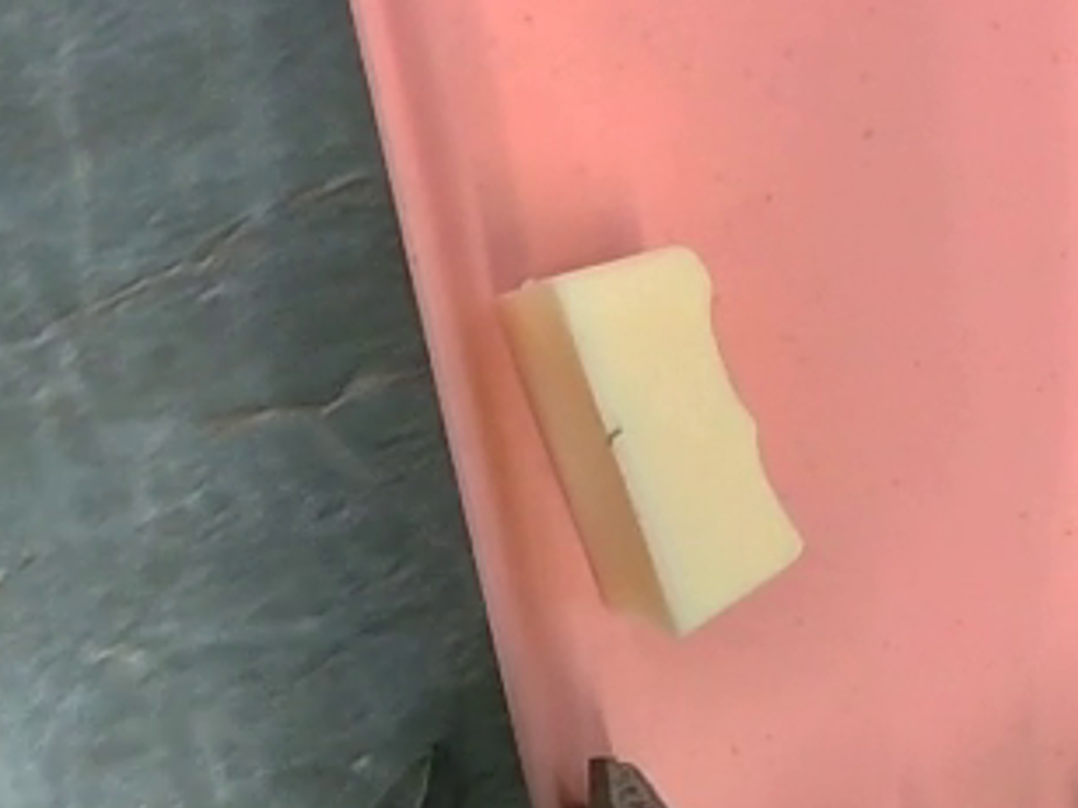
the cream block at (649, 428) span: 3.6 cm.
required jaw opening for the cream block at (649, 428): 2.0 cm.
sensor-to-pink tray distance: 14.9 cm.
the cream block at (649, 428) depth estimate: 13.3 cm.
